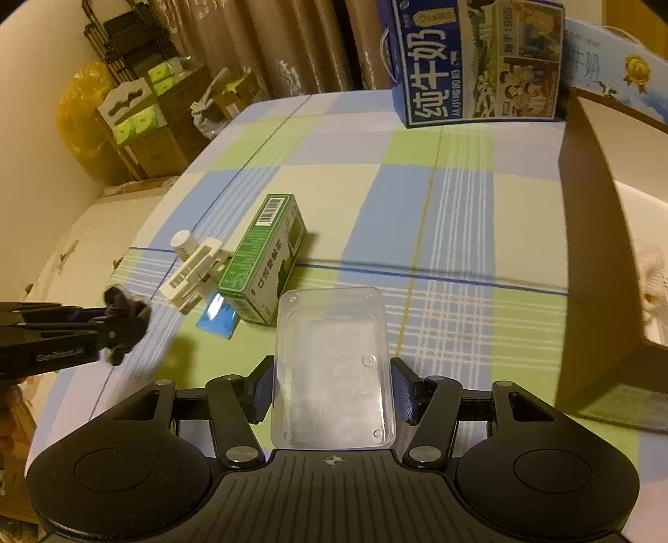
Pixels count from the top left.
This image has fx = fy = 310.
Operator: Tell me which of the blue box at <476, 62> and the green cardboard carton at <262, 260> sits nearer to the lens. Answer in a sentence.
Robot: It looks like the green cardboard carton is nearer.
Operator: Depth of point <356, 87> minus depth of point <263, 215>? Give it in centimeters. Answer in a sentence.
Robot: Point <356, 87> is 103.2cm farther back.
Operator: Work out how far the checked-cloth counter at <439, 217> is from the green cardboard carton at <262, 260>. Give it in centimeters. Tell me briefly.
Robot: roughly 18.4cm
